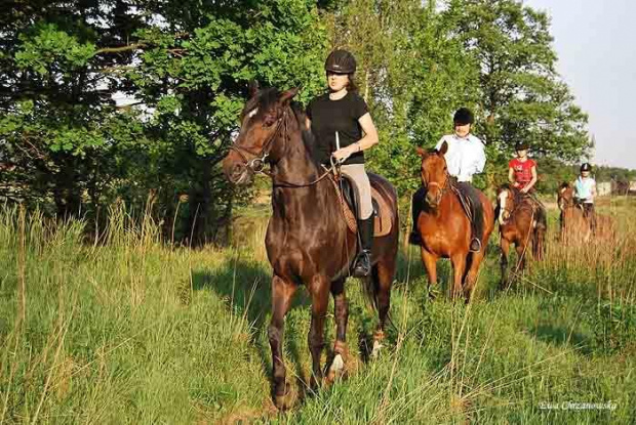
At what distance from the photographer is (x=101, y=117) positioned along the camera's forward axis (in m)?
9.91

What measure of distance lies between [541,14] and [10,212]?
42.2 meters

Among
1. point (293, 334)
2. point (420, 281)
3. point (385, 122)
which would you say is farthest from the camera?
point (385, 122)

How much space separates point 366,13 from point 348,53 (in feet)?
48.3

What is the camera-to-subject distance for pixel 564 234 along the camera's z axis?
1048cm

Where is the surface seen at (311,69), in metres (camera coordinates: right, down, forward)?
(-0.13, -2.79, 10.16)

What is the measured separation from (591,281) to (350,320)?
4229mm

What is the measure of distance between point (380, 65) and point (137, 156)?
11265 millimetres

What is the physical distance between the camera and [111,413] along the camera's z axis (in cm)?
339

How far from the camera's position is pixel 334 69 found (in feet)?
16.7

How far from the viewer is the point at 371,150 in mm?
15953

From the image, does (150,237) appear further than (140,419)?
Yes

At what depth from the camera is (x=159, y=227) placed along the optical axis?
29.3 ft

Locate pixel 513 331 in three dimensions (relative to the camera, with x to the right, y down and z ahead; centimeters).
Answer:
(226, 137, 605)

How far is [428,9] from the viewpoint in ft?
55.5

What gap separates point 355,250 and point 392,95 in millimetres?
14984

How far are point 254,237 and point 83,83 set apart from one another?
5644mm

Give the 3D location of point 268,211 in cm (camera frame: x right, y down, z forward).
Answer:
(-191, -4, 2008)

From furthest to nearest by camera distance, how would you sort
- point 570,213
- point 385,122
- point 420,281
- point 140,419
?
point 385,122
point 570,213
point 420,281
point 140,419

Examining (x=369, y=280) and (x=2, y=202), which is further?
(x=2, y=202)

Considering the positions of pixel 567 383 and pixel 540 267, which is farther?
pixel 540 267

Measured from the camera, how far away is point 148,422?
3537 mm

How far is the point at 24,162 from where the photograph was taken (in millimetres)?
10305
